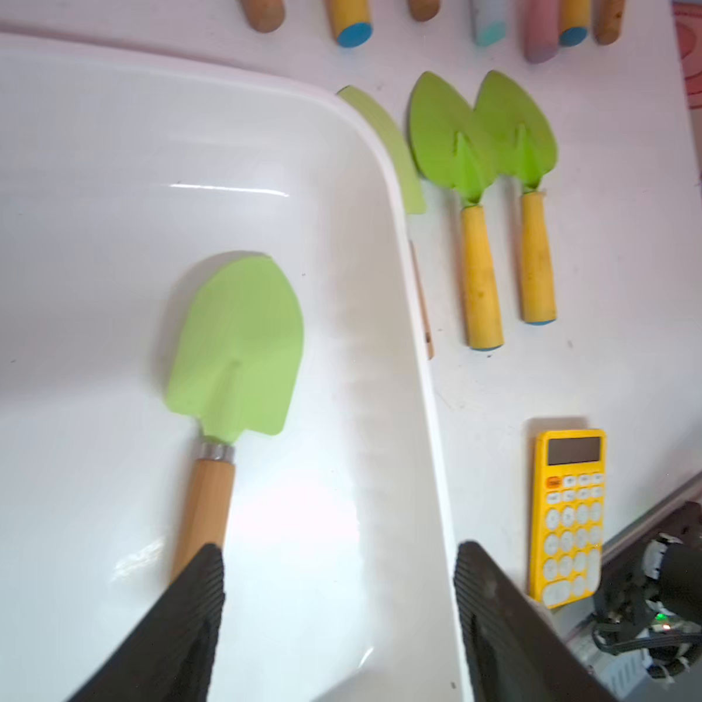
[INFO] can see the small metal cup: no
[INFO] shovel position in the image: column 229, row 377
